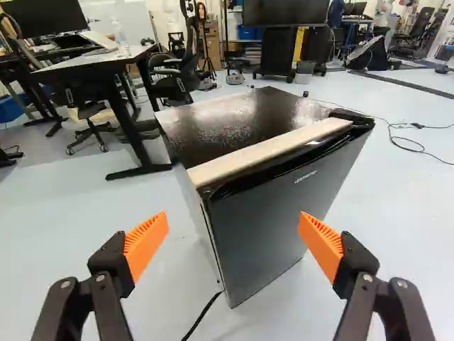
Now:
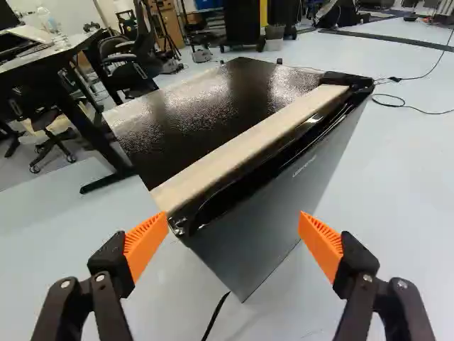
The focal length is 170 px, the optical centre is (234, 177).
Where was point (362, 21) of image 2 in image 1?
[393, 68]
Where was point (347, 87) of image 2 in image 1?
[351, 122]
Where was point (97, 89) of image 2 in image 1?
[138, 93]
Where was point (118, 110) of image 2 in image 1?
[167, 112]
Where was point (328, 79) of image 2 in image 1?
[336, 113]
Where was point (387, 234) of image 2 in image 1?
[388, 273]
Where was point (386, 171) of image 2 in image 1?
[396, 211]
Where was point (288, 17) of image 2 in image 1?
[320, 55]
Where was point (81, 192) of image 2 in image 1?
[107, 178]
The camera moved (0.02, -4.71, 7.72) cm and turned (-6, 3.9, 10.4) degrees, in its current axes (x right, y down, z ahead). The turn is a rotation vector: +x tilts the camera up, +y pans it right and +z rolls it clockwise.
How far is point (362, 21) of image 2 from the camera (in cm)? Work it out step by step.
Same point in image 1: (393, 68)
Lens distortion: too large to triangulate
Depth by eye ≈ 416.5 cm
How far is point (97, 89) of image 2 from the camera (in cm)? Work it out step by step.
Same point in image 1: (138, 93)
Lens distortion: small
With the camera's turn undone = (138, 93) rotated by (6, -3.9, -10.4) degrees = (99, 87)
Disparity in x = 99 - 97 = 2 px, too small to triangulate
Depth by eye ≈ 312.7 cm
